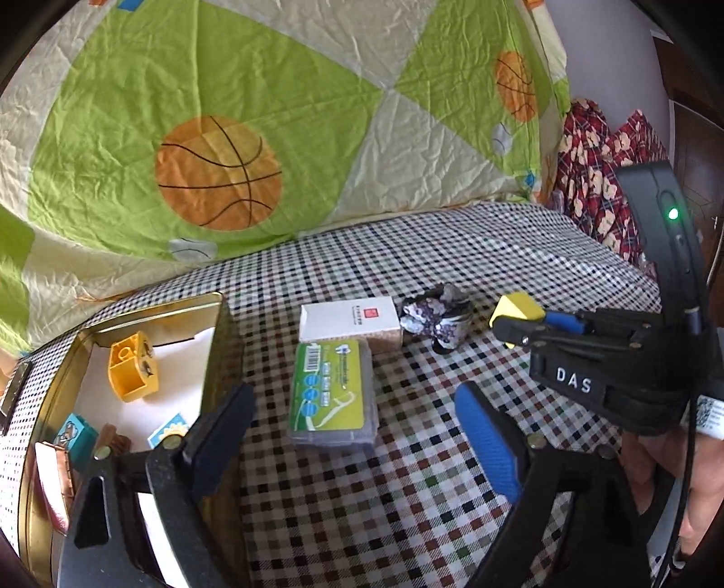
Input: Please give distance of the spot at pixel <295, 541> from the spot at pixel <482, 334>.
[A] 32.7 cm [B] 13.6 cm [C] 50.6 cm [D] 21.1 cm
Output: D
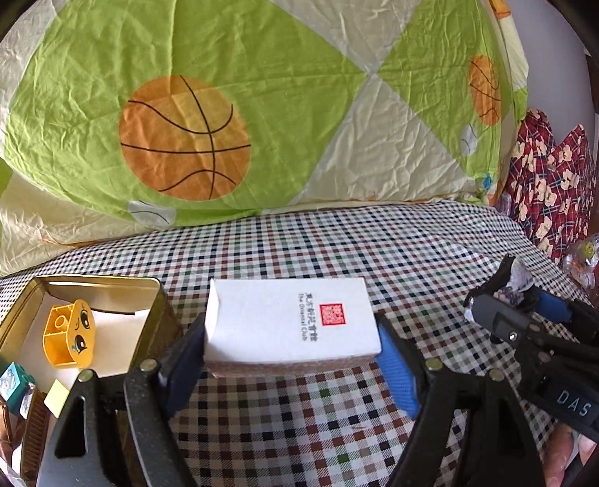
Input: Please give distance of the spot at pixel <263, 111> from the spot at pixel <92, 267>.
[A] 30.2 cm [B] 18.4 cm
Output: A
